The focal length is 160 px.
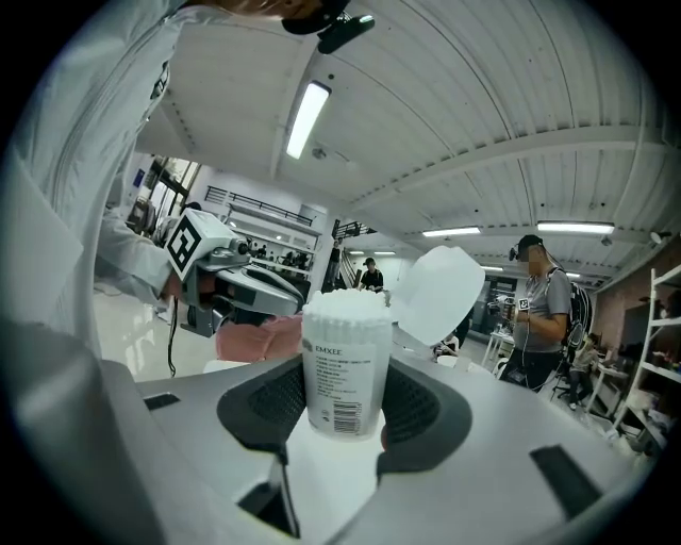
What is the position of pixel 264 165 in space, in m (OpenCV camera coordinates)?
(-1.816, -2.500, 3.033)

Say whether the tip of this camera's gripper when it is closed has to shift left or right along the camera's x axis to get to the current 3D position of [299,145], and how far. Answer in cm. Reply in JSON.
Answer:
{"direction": "left", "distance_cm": 59.9}

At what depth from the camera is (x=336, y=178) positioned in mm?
3117

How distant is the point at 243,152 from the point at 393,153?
118.71 inches

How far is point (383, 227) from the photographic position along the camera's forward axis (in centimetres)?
482.5

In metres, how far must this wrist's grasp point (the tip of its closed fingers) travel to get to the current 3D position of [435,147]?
2.66

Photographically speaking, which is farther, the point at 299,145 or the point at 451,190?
the point at 451,190

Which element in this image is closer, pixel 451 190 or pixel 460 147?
pixel 460 147

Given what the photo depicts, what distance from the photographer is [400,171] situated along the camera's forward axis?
240.9 centimetres

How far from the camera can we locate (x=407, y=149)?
188.0 cm

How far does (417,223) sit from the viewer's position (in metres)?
4.14

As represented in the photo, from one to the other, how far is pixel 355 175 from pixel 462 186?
1.95 m

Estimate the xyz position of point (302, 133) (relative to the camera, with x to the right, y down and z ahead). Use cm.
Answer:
(-51.0, -174.1, 157.1)

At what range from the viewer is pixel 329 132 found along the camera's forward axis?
1904 mm

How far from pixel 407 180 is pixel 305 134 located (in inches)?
70.08

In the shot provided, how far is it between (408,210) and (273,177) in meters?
3.23

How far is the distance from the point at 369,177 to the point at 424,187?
104.6cm

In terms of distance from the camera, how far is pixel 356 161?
8.029ft

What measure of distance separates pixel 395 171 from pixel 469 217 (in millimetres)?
2012

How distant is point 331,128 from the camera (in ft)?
5.94

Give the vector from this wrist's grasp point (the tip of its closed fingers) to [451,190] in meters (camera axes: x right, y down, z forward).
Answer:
(1.907, -1.569, 2.250)

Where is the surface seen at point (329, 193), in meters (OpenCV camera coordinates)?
(-0.385, -2.107, 3.858)

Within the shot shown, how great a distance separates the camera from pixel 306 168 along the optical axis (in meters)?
2.96
